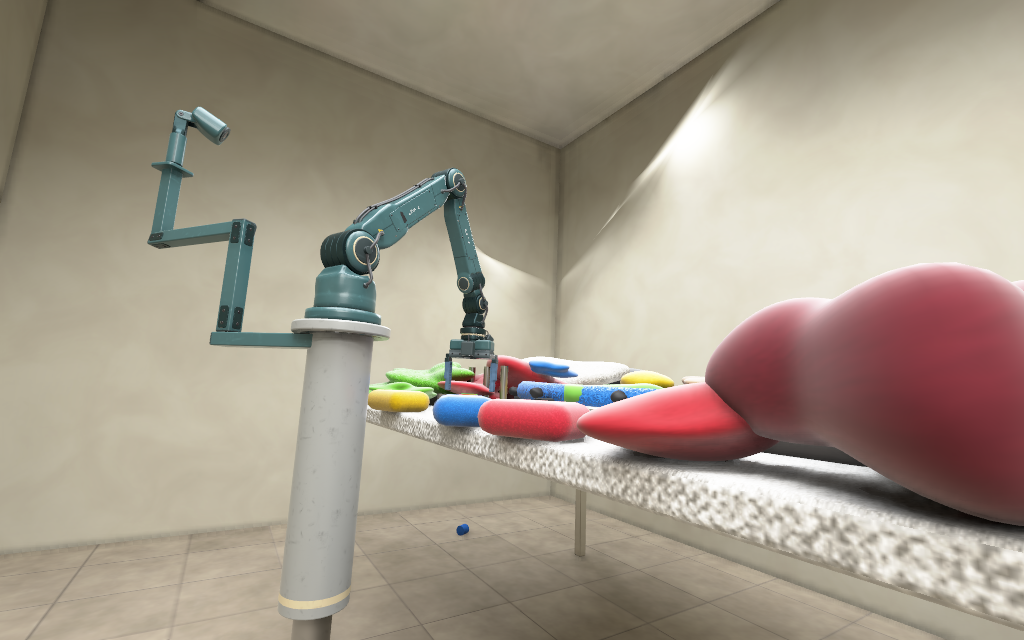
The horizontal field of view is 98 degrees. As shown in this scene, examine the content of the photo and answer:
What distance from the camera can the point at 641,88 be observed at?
3.153 m

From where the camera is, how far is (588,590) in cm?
185.9

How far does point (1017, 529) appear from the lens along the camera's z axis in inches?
10.64

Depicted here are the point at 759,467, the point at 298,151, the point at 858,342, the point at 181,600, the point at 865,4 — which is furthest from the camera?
the point at 298,151

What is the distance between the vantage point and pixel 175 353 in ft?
7.725

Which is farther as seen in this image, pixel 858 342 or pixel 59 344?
pixel 59 344

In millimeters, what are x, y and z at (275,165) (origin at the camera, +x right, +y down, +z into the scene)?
(-1437, -939, 2714)

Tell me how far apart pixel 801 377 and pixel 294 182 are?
3.007m

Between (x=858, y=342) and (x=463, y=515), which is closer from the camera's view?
(x=858, y=342)

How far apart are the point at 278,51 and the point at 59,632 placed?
300.1 cm

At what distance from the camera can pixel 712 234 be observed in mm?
2588

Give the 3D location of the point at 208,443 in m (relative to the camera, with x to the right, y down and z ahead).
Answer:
(-1.623, 0.661, 2.389)

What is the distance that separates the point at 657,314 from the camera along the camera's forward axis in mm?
2854

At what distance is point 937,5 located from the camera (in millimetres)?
1833

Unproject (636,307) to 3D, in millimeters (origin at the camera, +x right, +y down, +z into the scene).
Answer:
(839, -84, 3010)

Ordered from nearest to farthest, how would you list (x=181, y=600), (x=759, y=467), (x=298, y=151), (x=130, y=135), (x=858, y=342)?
(x=858, y=342), (x=759, y=467), (x=181, y=600), (x=130, y=135), (x=298, y=151)

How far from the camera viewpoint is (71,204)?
2.197 m

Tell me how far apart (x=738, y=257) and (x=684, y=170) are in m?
0.724

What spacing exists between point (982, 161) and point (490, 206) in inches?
105.93

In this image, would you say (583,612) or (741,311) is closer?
(583,612)

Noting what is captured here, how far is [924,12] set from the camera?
1867mm

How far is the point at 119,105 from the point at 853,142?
11.928ft

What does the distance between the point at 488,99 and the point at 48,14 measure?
7.921 feet
